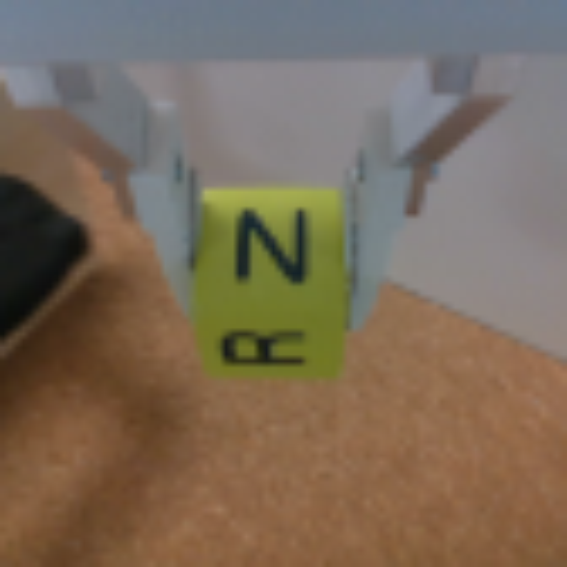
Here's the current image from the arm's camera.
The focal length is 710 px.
**Question:** From the camera, how far is the spot at x=266, y=408? Answer in cm.
**Answer:** 41 cm or so.

**Question:** From the camera, how far is the spot at x=151, y=273? Answer in cm.
**Answer:** 46 cm or so.

**Question:** From the camera, how far is the spot at x=448, y=415? Answer in cm.
**Answer:** 41 cm or so.

**Question:** From the camera, how far is the spot at x=435, y=192? Answer in cm.
**Answer:** 38 cm or so.

**Question:** From the camera, how far is the spot at x=124, y=226? Answer in cm.
**Answer:** 48 cm or so.

